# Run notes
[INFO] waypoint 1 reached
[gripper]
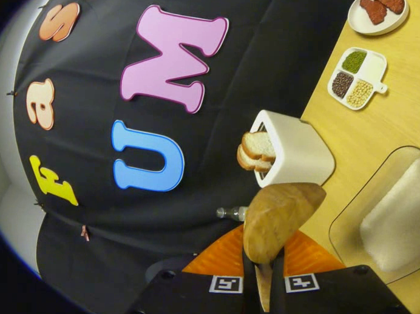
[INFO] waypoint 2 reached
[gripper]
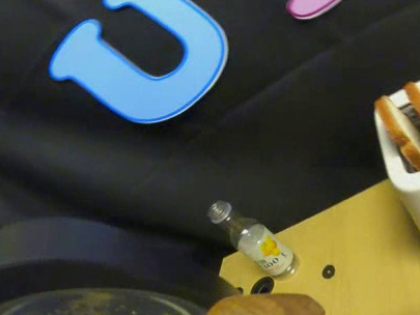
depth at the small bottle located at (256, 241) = 0.528 m
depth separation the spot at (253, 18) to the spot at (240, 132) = 0.109 m
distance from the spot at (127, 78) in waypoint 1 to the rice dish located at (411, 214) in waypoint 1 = 0.825 m
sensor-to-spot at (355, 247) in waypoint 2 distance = 0.486 m
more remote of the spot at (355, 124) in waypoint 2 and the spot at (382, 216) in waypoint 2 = The spot at (355, 124) in waypoint 2
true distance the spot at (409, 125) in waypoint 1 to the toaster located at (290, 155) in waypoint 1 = 0.249 m
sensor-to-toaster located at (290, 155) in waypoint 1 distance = 0.362 m
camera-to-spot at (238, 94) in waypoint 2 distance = 0.594 m
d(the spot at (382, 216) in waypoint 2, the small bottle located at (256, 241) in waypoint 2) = 0.221 m
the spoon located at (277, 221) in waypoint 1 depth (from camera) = 0.084 m
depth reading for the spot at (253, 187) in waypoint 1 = 0.834 m
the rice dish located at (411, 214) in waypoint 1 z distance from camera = 0.165 m
